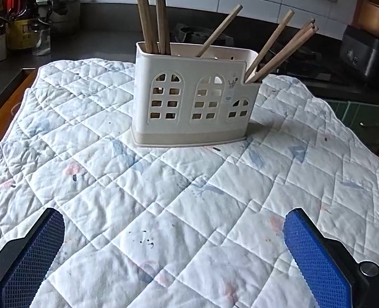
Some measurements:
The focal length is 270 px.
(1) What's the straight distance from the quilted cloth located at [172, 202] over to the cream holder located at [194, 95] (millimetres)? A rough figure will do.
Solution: 152
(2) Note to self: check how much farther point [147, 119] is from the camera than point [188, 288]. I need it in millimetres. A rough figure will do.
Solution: 145
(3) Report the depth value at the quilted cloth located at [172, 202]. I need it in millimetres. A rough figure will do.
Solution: 331
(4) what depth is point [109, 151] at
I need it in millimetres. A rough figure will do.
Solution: 388
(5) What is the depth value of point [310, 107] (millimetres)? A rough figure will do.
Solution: 638
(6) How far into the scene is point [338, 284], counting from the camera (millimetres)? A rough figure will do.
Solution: 69
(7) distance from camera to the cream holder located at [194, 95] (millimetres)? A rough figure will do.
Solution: 380
